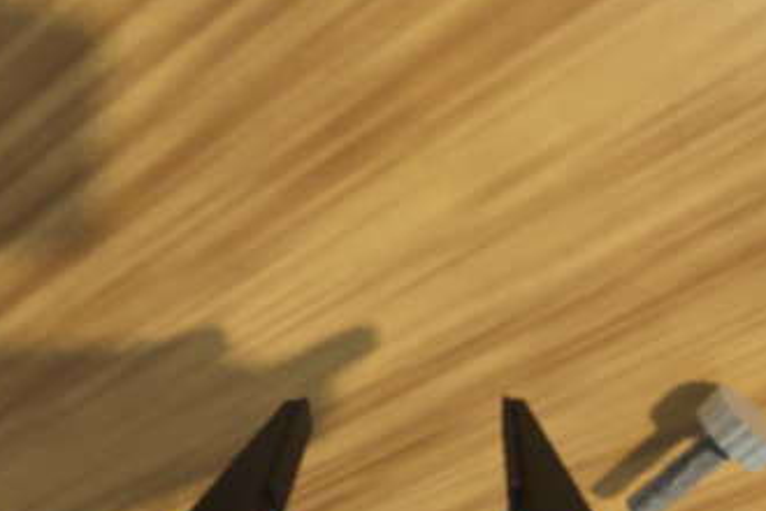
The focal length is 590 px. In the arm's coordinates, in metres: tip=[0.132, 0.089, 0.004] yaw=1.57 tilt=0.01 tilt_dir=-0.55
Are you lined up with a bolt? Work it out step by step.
Bolt: at (730, 437)
Where the gripper would land: (423, 285)
Error right in the picture ~ 0.067 m
Error up in the picture ~ -0.029 m
Picture right, in the arm's axes = (cos(yaw), sin(yaw)) = (cos(1.57), sin(1.57)) = (0.001, 1.000)
Picture up, in the arm's axes = (-sin(yaw), cos(yaw)) = (-1.000, 0.001)
Move = error right * picture right + error up * picture up = 0.067 * (0.001, 1.000) + (-0.029) * (-1.000, 0.001) = (0.029, 0.067) m
Goal = tip + move = (0.132, 0.089) + (0.029, 0.067) = (0.161, 0.156) m
Distance to move = sqrt(0.029**2 + 0.067**2) = 0.073 m
Lined up (within 0.02 m)? 0.073 >= 0.02, so no
